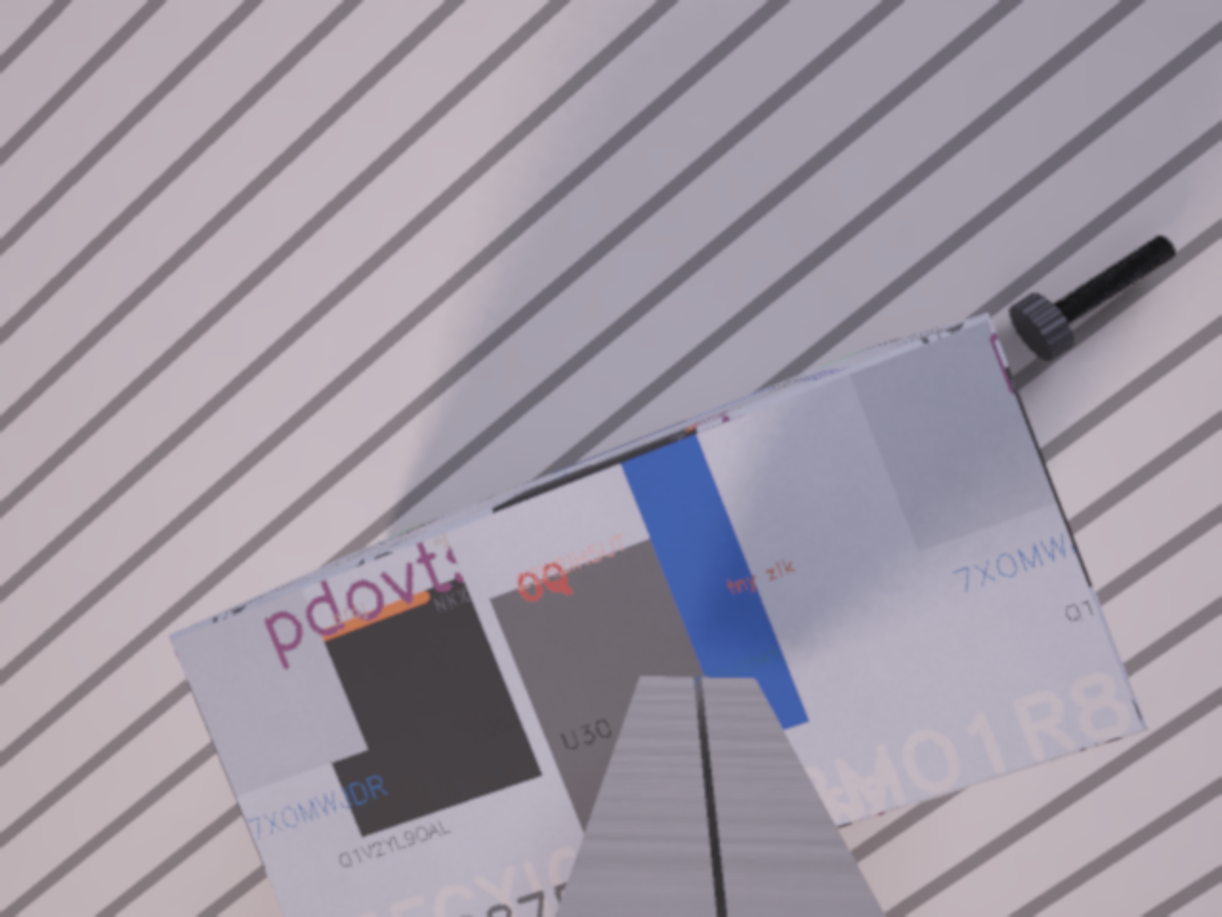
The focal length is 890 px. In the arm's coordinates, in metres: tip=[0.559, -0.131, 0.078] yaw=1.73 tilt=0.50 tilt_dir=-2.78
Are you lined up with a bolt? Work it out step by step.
Bolt: at (1053, 319)
Spot straight below the gripper: (695, 686)
Error right in the image ≈ 0.070 m
Error up in the image ≈ 0.057 m
Image right, in the arm's axes = (cos(yaw), sin(yaw)) = (cos(1.73), sin(1.73)) = (-0.159, 0.987)
Image up, in the arm's axes = (-sin(yaw), cos(yaw)) = (-0.987, -0.159)
Move = error right × image right + error up × image up = 0.070 × (-0.159, 0.987) + 0.057 × (-0.987, -0.159) = (-0.067, 0.060) m
Target = tip + move = (0.559, -0.131) + (-0.067, 0.060) = (0.492, -0.071) m
Length of the move = √((-0.067)² + 0.060²) = 0.090 m
Lined up (within 0.02 m)? 0.090 ≥ 0.02, so no
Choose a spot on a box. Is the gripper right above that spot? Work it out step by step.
Box: at (669, 558)
Spot straight below the gripper: (695, 686)
Error right in the image ≈ -0.004 m
Error up in the image ≈ 0.018 m
Image right, in the arm's axes = (cos(yaw), sin(yaw)) = (cos(1.73), sin(1.73)) = (-0.159, 0.987)
Image up, in the arm's axes = (-sin(yaw), cos(yaw)) = (-0.987, -0.159)
Move = error right × image right + error up × image up = -0.004 × (-0.159, 0.987) + 0.018 × (-0.987, -0.159) = (-0.017, -0.007) m
Target = tip + move = (0.559, -0.131) + (-0.017, -0.007) = (0.542, -0.138) m
Length of the move = √((-0.017)² + (-0.007)²) = 0.018 m
Lined up (within 0.02 m)? 0.018 < 0.02, so yes
